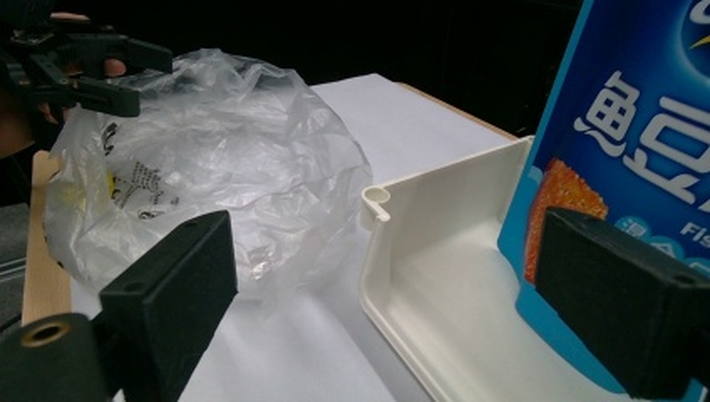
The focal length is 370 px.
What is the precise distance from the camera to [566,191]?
0.738ft

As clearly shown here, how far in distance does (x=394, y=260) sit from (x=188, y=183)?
0.745 feet

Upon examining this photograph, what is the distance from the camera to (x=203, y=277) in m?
0.077

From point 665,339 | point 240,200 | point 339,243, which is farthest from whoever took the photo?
point 240,200

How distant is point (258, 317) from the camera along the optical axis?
0.252 metres

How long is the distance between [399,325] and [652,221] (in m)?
0.156

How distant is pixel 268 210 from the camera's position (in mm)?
242

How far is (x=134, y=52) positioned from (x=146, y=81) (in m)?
0.028

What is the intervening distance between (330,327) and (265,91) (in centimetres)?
30.0

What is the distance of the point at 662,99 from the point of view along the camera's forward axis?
171 millimetres

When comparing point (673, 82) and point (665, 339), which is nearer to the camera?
point (665, 339)

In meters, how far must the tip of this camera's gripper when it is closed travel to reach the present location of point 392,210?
0.148

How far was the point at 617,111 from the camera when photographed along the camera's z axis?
192mm

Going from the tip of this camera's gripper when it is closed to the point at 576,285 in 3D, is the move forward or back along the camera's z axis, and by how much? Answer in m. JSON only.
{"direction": "back", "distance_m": 0.031}

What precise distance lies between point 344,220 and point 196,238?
0.607 ft

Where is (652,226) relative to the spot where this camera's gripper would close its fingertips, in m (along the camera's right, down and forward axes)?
(0.137, 0.006, 0.064)

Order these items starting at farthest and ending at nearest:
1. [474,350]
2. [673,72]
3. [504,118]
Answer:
1. [504,118]
2. [474,350]
3. [673,72]

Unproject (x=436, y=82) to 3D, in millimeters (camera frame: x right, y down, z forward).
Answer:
(359, -517, 1594)

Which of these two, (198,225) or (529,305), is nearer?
(198,225)

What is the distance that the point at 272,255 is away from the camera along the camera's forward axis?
20.4 cm

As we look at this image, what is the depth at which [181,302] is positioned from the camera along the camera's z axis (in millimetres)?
68

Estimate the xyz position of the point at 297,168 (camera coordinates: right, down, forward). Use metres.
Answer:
(-0.064, -0.036, 0.407)

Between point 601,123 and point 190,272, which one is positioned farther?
point 601,123

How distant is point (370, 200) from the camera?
241mm

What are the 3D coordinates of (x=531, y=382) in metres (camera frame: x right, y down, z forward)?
(0.110, 0.113, 0.224)

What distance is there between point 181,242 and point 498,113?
1.816 metres

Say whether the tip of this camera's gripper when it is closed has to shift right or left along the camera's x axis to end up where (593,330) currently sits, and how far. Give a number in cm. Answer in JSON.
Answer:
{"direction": "right", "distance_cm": 4.2}
